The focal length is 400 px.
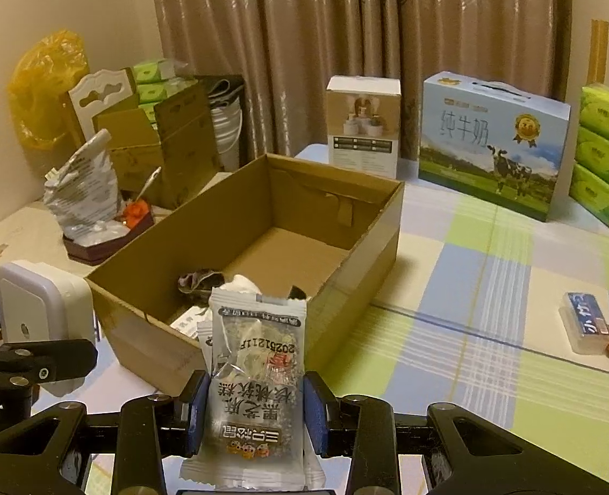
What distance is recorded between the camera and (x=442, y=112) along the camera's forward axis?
26.95 inches

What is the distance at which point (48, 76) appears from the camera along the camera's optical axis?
1.193m

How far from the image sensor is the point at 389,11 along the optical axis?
4.393ft

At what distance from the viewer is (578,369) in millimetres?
398

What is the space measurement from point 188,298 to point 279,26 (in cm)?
146.9

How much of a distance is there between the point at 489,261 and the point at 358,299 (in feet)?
0.844

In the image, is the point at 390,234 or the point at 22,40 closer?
the point at 390,234

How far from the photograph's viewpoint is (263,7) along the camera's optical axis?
5.001 feet

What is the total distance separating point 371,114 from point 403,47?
96.9 centimetres

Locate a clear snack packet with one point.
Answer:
(253, 390)

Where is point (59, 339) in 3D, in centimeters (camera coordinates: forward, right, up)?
(15.7, -11.2, -4.1)

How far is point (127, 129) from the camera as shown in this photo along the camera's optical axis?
1.185 meters

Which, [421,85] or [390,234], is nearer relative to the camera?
[390,234]

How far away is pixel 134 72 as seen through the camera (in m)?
1.404

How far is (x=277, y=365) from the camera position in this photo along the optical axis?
133mm

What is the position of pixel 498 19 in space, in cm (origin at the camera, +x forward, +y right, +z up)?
(122.0, 75.5, 86.6)

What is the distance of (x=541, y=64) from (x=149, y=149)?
1.456 m

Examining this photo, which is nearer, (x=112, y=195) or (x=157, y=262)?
(x=157, y=262)
